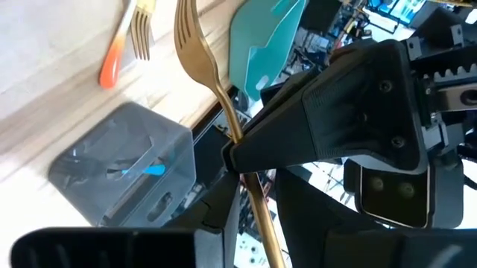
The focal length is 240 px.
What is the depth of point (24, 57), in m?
0.168
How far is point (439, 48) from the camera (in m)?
0.136
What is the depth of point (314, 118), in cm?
10.4
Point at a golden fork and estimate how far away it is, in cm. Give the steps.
Location: (144, 27)
Endpoints: (130, 28), (149, 30)
Apparent span = sqrt((149 - 130)**2 + (30 - 28)**2) = 19 px
Real span ~ 2.0 cm
Depth = focal length * real span / apparent span = 240 * 2.0 / 19 = 25.3 cm
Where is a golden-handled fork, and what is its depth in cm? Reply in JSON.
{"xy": [194, 53], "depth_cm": 10.7}
